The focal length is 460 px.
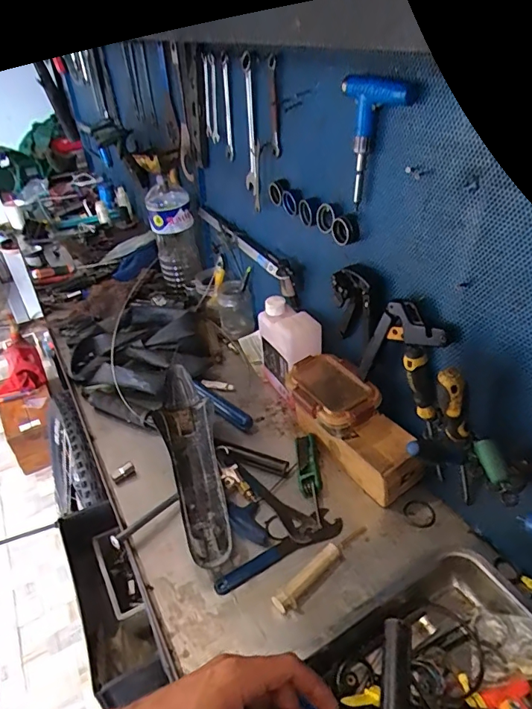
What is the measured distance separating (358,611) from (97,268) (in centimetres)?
112.2

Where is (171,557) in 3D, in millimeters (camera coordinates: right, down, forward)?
(-131, 281, 636)

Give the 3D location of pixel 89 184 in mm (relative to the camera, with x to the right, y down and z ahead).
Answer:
(-660, -638, 1719)

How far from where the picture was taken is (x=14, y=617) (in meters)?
1.395

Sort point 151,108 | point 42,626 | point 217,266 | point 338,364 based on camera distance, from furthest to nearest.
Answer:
point 42,626 > point 151,108 > point 217,266 > point 338,364

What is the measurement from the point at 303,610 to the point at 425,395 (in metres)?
0.310

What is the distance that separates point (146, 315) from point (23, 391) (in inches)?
43.18

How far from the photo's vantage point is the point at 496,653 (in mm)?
479

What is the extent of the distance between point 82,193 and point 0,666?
155.1 centimetres

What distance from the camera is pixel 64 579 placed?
1.488 m

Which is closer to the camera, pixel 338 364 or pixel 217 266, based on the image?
pixel 338 364

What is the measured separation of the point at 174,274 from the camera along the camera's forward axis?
115.6cm

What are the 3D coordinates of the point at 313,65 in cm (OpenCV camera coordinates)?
(5.9, -35.8, 56.9)

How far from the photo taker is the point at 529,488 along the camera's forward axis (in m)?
0.520

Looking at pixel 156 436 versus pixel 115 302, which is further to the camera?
pixel 115 302

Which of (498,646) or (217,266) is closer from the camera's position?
(498,646)

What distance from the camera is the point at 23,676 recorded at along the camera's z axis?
1.281m

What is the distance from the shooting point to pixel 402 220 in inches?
22.36

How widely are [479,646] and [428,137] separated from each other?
54.9 centimetres

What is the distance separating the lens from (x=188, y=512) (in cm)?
67.0

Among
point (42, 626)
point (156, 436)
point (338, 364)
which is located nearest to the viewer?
point (338, 364)

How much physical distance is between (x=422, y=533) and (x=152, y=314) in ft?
2.372

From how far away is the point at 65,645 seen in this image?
1.310 m
